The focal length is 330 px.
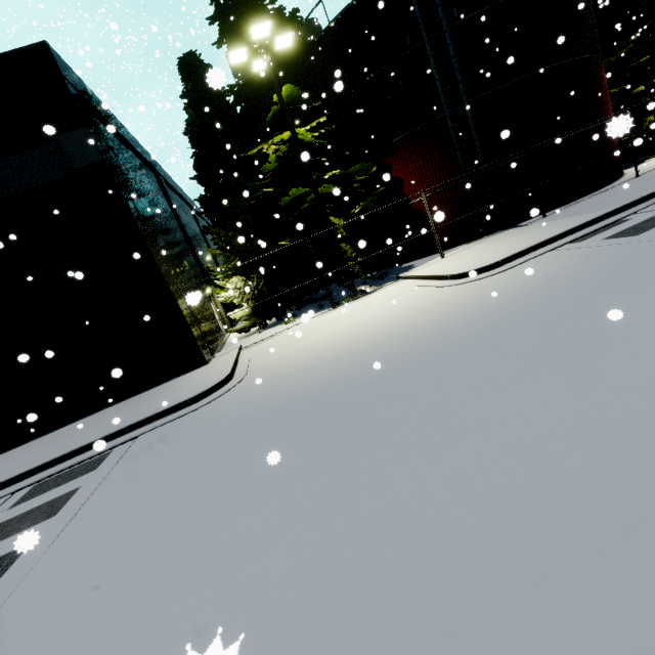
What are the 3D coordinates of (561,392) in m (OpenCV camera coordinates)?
(2.52, 0.70, 3.53)

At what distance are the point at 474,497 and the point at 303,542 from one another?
1.56 metres

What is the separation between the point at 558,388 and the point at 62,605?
5.78 m

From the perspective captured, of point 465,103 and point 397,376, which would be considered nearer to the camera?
point 397,376

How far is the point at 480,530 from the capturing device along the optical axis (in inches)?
96.4

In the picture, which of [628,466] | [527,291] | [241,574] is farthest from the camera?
[527,291]

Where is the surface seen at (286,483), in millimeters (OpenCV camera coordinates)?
(-495, 1863, 3910)

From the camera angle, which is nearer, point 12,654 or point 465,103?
point 12,654

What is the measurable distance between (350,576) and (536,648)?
1.23 metres

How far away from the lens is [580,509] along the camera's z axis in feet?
7.61

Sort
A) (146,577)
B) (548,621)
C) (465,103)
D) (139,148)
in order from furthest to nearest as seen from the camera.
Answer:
1. (139,148)
2. (465,103)
3. (146,577)
4. (548,621)

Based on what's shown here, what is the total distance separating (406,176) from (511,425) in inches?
635

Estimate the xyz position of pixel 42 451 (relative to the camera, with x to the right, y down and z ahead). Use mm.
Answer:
(-7989, 3485, 9180)

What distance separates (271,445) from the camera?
4922mm

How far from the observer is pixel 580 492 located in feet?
7.96

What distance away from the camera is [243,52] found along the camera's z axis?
38.5 ft

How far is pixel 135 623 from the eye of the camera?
286 centimetres

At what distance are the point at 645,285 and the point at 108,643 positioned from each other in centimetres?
797

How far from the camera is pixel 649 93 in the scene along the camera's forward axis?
19.0 meters

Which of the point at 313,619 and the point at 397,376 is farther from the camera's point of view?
the point at 397,376

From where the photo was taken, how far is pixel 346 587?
2436 mm

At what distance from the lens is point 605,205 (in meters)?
12.8

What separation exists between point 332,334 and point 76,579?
7522 millimetres
